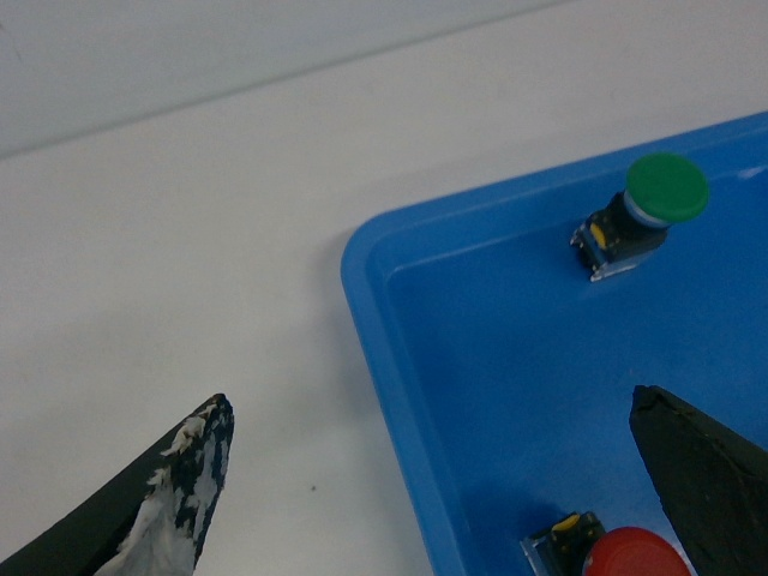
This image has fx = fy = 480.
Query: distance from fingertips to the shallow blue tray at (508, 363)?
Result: ~6.9 inches.
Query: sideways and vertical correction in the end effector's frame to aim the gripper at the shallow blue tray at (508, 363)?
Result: Right: 2.1 inches, down: 3.8 inches.
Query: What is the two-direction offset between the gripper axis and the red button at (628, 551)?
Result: Right: 2.9 inches, down: 3.6 inches.
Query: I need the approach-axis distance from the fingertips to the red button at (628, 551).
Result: ~1.0 inches.
